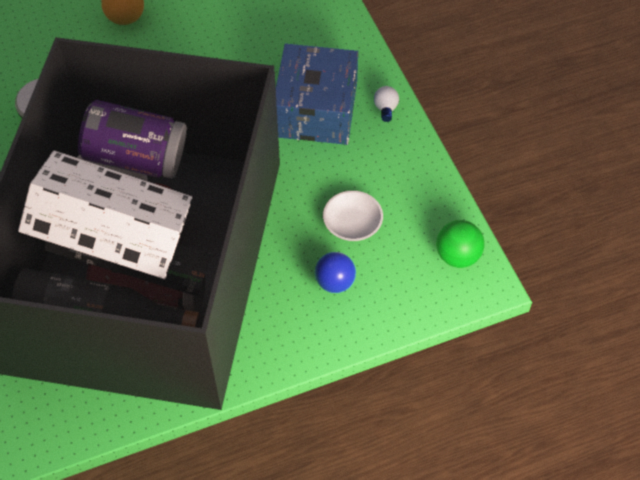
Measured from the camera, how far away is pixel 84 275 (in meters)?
1.46

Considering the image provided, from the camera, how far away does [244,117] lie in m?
1.48

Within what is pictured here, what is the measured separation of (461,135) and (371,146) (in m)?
1.02

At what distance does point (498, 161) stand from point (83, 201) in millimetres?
1496

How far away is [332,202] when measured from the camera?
1.51m

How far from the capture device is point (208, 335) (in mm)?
1193

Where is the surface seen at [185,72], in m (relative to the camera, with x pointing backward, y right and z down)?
(-1.417, -0.182, -0.226)

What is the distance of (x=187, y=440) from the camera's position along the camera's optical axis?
84.60 inches

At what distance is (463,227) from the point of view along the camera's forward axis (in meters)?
1.43

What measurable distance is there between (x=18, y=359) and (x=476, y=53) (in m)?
1.70

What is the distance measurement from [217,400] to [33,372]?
24.5 centimetres

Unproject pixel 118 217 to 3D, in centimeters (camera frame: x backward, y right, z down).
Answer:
(-121.5, -23.3, -2.6)

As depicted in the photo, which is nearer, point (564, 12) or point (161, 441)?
point (161, 441)

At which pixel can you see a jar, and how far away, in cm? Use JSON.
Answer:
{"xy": [131, 139], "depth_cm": 133.6}

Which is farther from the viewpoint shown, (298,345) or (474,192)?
(474,192)

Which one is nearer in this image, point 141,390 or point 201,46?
point 141,390

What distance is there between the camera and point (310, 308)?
143.9cm

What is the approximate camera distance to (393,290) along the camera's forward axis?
1.45 m

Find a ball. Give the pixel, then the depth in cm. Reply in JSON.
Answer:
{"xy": [460, 243], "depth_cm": 142.1}
